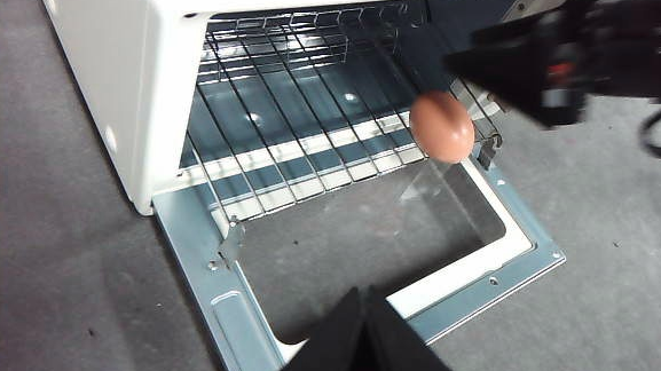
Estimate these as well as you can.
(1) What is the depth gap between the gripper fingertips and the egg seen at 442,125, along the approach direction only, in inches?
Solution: Estimated 10.6in.
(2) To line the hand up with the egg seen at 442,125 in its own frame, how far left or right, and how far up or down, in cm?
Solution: Shift 5.6cm right and 2.9cm down.
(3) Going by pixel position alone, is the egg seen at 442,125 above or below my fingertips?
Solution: In the photo, the egg seen at 442,125 is above the fingertips.
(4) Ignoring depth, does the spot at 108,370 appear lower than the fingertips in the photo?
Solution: Yes.
